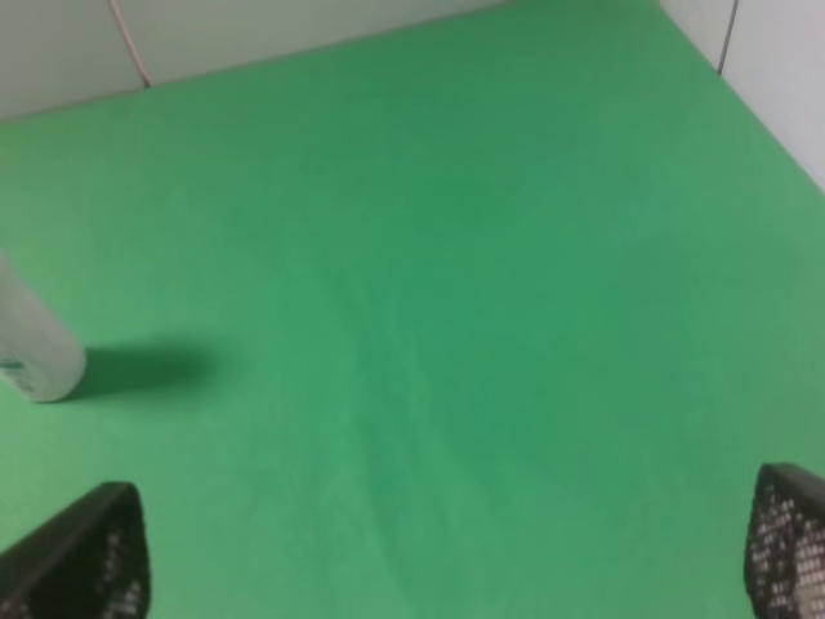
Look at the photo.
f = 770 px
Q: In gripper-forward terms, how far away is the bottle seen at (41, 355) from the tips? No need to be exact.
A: Roughly 27 centimetres.
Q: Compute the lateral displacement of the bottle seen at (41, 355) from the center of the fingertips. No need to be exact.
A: 20 centimetres left, approximately.
